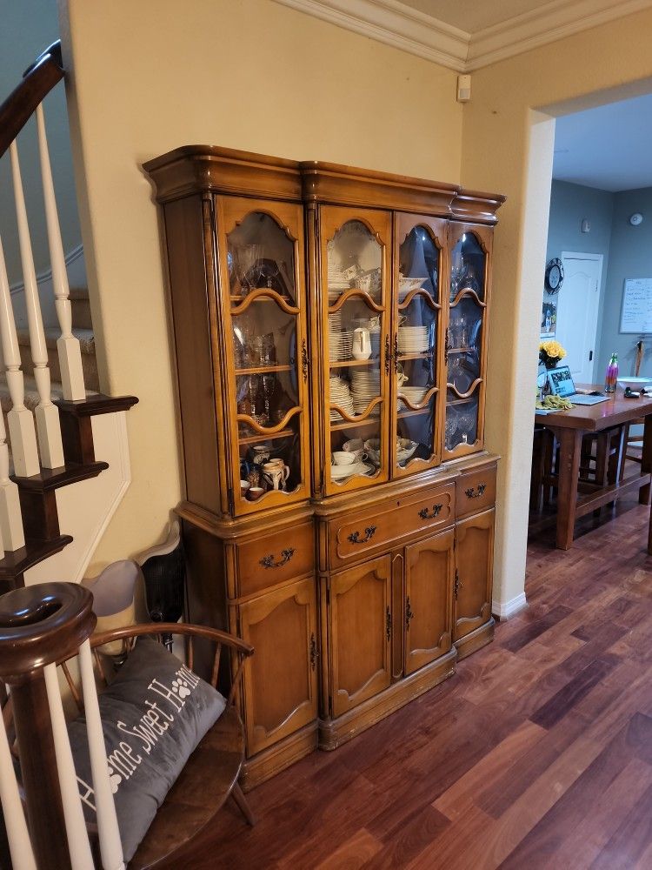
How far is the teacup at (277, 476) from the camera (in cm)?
195.6
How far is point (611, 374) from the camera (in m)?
4.582
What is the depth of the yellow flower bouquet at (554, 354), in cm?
418.8
